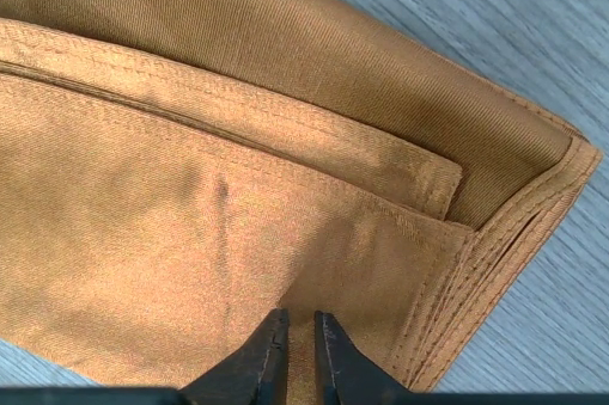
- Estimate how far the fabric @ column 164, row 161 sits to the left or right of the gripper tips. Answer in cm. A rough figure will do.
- 4 cm left
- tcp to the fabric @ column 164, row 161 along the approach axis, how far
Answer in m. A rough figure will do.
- 0.03 m
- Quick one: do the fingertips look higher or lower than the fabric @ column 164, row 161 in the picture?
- lower
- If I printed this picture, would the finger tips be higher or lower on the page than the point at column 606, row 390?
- higher
